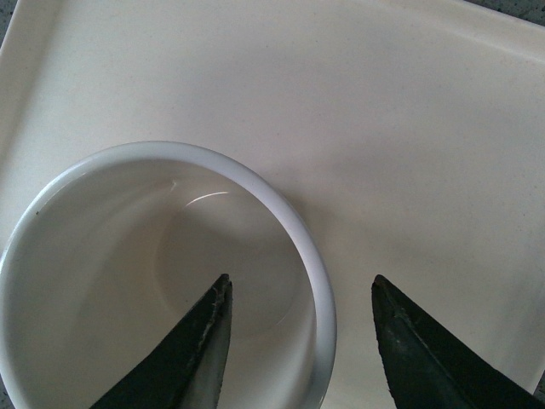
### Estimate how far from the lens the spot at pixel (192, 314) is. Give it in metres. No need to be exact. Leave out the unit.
0.08

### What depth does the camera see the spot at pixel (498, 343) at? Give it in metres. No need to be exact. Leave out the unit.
0.16

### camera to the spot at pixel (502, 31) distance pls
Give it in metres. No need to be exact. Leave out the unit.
0.16

